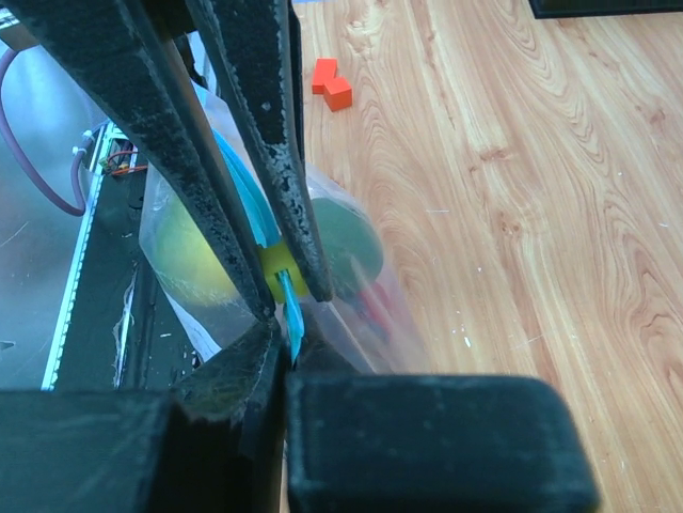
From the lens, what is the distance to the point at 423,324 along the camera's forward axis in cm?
38.7

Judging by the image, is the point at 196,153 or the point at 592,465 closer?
the point at 196,153

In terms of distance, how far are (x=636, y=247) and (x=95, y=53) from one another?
1.517 ft

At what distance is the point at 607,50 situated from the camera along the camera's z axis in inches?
22.23

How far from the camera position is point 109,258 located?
1.387 feet

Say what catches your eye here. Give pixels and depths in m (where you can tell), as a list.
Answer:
- fruit [180,241]
- bag [362,289]
- teal strip [291,316]: 0.112 m

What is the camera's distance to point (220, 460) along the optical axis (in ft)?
0.17

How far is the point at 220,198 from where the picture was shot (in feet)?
0.28

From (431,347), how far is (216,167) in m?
0.32

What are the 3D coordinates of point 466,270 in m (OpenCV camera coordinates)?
(0.109, 0.013, 0.412)

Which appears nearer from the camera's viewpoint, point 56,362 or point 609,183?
point 56,362

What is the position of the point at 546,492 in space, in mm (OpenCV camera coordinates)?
(14, 16, 31)

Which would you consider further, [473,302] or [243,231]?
[473,302]

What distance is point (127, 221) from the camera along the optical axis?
44.3cm

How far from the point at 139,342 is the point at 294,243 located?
0.34 metres

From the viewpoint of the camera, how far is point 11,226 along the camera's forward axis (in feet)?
1.47

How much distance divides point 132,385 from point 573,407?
1.119 ft

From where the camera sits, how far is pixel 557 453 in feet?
0.11
